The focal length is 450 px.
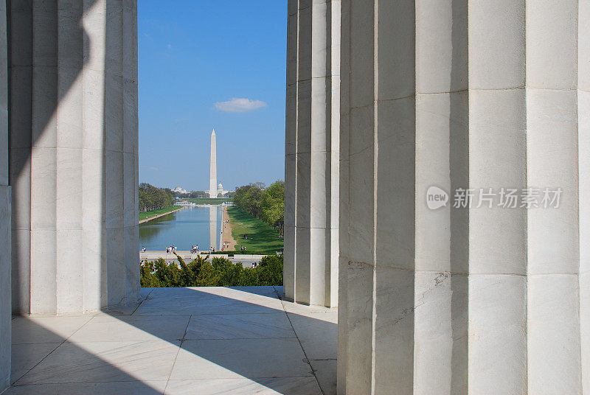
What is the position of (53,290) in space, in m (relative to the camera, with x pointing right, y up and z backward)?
(-7.97, -3.08, -14.98)

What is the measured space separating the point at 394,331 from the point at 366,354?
31.1 inches

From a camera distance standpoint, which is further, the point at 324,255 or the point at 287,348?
the point at 324,255

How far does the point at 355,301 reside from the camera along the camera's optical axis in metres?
7.88

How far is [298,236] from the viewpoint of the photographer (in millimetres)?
16844

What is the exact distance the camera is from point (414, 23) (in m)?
6.87

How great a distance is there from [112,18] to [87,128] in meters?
4.11

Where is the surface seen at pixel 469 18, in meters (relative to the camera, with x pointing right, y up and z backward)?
(2.50, 2.56, -6.50)

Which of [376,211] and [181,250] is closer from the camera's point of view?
[376,211]

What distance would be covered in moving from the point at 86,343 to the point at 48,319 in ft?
10.9

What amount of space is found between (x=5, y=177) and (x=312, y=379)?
758 cm

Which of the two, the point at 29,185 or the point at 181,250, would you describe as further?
the point at 181,250

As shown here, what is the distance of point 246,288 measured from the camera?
770 inches

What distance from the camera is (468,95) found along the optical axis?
650cm

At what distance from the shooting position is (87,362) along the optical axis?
10.6 meters

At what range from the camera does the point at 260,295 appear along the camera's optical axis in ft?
59.8

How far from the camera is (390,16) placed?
23.6 feet

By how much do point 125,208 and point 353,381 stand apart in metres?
11.6

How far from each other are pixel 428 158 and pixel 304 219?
10.1 m

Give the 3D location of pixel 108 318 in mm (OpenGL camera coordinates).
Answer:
(-5998, -3908, -14633)

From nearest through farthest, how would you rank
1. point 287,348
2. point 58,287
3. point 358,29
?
point 358,29 < point 287,348 < point 58,287

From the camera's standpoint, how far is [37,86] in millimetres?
15172

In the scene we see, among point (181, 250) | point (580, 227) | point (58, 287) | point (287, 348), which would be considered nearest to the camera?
point (580, 227)
